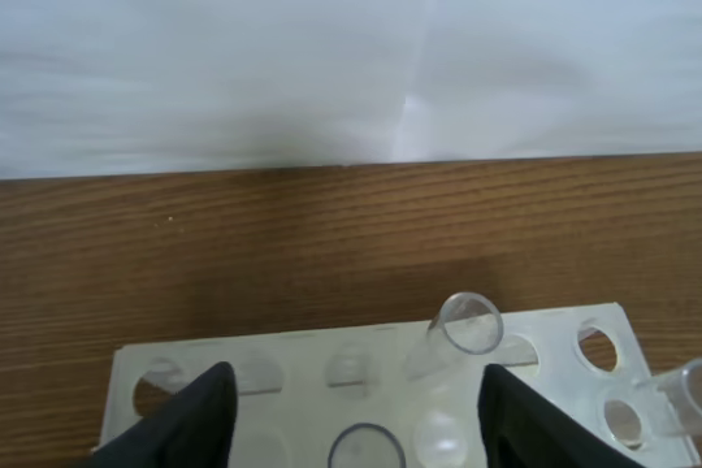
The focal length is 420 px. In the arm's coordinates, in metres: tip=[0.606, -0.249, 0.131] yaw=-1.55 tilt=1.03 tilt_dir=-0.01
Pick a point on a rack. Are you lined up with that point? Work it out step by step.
Rack: pixel (299, 375)
Going straight down, the gripper lands at: (347, 422)
Error right in the image ≈ -0.017 m
Error up in the image ≈ 0.013 m
Image right, in the arm's axes = (cos(yaw), sin(yaw)) = (cos(-1.55), sin(-1.55)) = (0.021, -1.000)
Image up, in the arm's axes = (-sin(yaw), cos(yaw)) = (1.000, 0.021)
Move = error right × image right + error up × image up = -0.017 × (0.021, -1.000) + 0.013 × (1.000, 0.021) = (0.013, 0.017) m
Goal = tip + move = (0.606, -0.249) + (0.013, 0.017) = (0.619, -0.232) m
Length of the move = √(0.013² + 0.017²) = 0.021 m
Lined up (within 0.02 m)? 0.021 ≥ 0.02, so no
